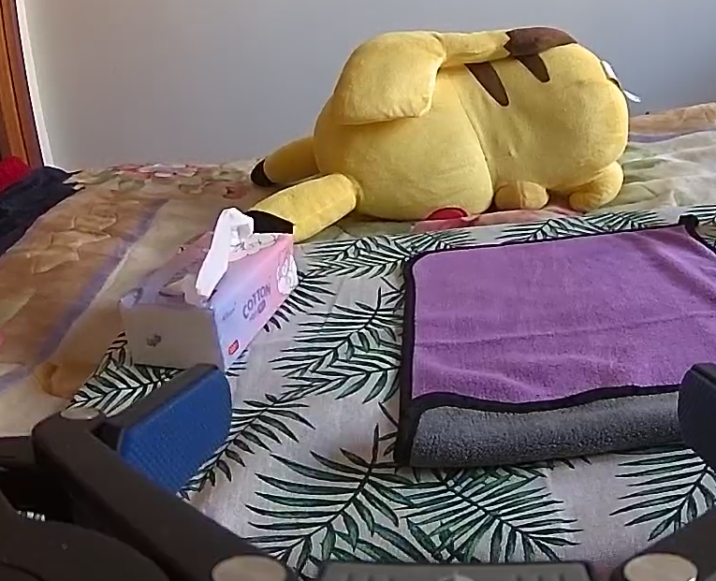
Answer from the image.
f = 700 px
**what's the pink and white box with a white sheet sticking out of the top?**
It's a box of cotton tissues.

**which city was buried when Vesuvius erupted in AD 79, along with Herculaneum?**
Pompeii was buried in that eruption.

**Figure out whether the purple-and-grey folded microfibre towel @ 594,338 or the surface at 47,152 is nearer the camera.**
The purple-and-grey folded microfibre towel @ 594,338 is in front.

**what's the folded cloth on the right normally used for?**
It's normally used for drying or wiping things.

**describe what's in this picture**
A big yellow plush toy lies on its side on a bed, behind a box of tissues and a folded purple and grey towel on a leaf-print cloth, with dark gripper parts in the foreground.

